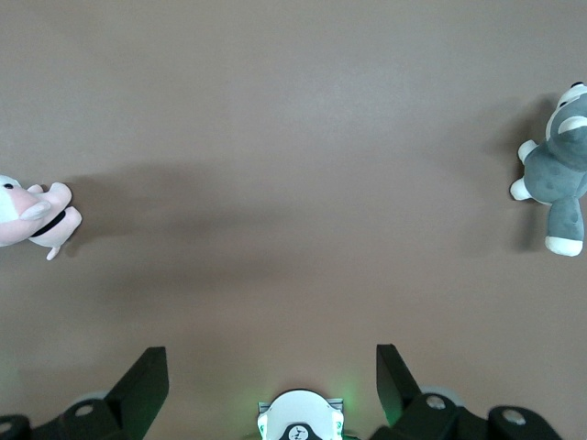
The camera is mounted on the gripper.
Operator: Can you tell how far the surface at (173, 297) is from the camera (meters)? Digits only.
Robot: 0.729
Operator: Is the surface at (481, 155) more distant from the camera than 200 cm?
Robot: no
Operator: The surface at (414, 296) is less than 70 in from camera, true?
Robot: yes
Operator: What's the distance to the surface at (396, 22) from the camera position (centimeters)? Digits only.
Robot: 62.0
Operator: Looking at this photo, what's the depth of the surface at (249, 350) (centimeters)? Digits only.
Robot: 75.3
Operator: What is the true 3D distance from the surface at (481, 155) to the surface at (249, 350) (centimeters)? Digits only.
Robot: 60.7
